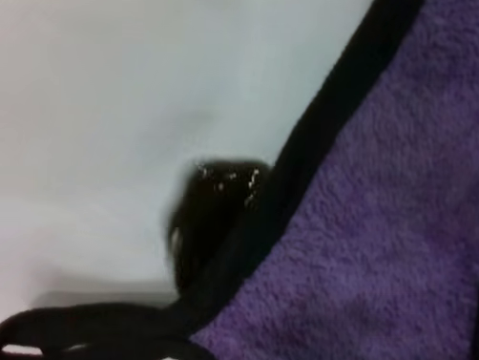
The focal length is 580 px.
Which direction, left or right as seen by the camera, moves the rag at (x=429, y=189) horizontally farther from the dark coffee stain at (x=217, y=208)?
right
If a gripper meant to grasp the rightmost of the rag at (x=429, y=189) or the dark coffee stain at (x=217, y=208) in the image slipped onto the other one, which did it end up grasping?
the dark coffee stain
